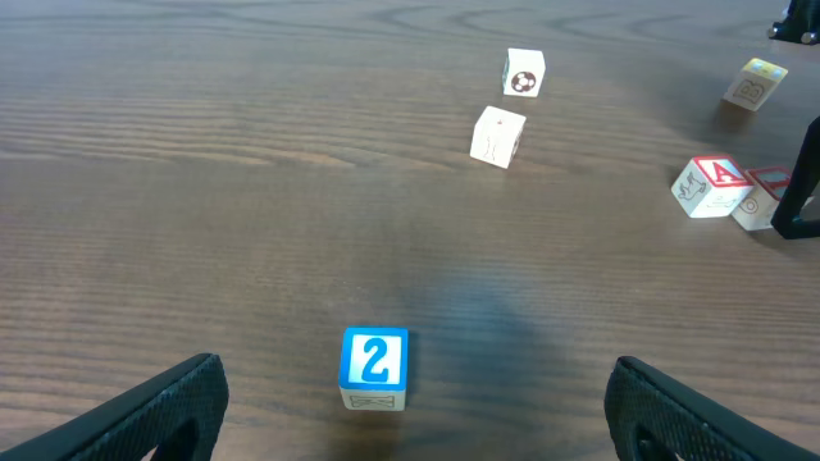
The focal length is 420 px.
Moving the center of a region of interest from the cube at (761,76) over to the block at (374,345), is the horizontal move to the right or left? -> left
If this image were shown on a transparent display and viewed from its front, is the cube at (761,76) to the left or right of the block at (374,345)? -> right
